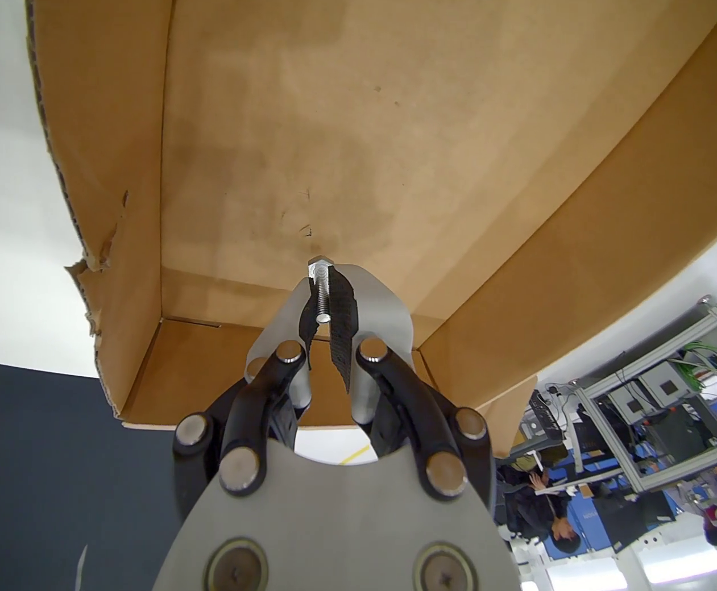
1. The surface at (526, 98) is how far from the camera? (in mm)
113 millimetres
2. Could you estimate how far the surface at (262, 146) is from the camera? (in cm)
10.7 centimetres
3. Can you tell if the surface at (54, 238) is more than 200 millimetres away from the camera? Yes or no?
no
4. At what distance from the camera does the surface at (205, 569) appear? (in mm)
45 millimetres
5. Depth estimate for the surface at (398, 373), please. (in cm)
8.2 centimetres
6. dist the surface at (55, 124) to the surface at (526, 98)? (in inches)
6.1 inches
